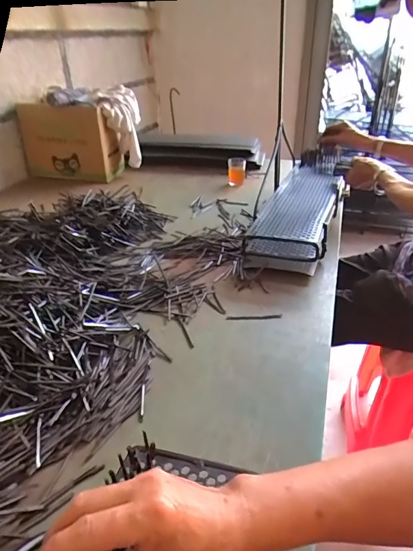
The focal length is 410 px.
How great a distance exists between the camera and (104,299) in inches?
28.67

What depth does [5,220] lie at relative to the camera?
76.4cm

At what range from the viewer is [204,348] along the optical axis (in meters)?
0.637

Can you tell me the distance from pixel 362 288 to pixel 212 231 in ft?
1.246

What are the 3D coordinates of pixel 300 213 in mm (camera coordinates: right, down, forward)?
(207, -136, 902)

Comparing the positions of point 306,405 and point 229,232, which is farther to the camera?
point 229,232

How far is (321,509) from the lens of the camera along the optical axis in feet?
0.919

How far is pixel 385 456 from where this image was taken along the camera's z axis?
32.0cm

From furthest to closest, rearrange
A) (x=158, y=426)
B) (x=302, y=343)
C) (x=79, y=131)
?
1. (x=79, y=131)
2. (x=302, y=343)
3. (x=158, y=426)

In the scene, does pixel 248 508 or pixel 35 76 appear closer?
pixel 248 508

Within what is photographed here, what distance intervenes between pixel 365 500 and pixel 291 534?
57 millimetres

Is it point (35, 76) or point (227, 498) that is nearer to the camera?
point (227, 498)

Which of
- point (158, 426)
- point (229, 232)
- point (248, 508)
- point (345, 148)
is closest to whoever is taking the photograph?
point (248, 508)

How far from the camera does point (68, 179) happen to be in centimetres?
134.6

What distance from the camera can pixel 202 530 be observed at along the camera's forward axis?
256mm

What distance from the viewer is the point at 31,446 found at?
47.7 centimetres

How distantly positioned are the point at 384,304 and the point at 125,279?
0.527 m

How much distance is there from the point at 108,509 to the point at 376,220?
102.35 inches

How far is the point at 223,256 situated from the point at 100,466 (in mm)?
539

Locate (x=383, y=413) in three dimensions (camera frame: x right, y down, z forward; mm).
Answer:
(399, 311, 926)

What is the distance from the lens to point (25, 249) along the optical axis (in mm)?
771

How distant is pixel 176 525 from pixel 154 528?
14 mm

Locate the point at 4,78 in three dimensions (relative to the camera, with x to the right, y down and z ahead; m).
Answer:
(-0.639, -0.622, 1.296)
